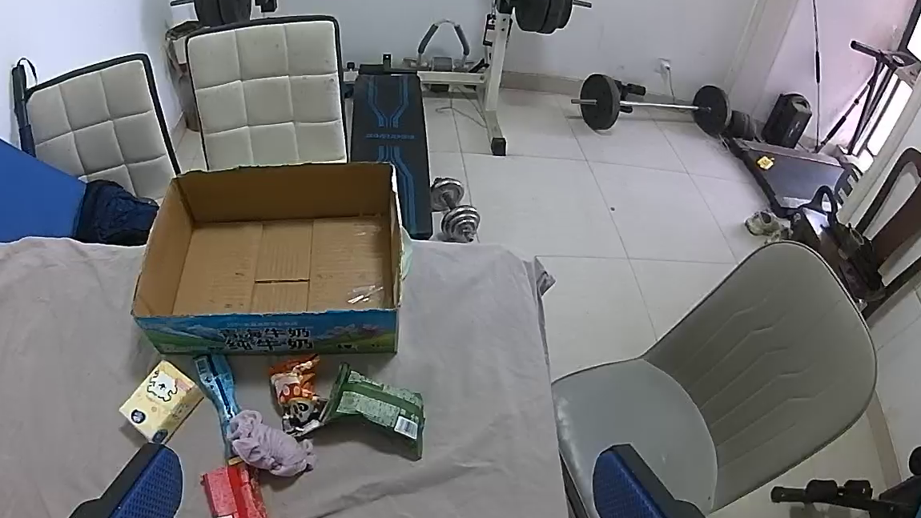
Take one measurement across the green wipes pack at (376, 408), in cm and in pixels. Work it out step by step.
Physical size ≈ 11.4 cm
Opposite edges: (331, 392), (424, 426)
Size in pixels = √((424 − 331)² + (426 − 392)²) = 99 px
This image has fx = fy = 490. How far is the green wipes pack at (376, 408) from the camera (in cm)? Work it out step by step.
Distance = focal length × physical size ÷ size in pixels = 490 × 11.4 ÷ 99 = 56.4 cm
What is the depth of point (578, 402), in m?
0.878
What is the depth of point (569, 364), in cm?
139.1
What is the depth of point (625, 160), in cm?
199.3
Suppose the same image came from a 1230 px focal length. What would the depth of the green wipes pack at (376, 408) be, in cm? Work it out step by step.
Distance = focal length × physical size ÷ size in pixels = 1230 × 11.4 ÷ 99 = 141.6 cm
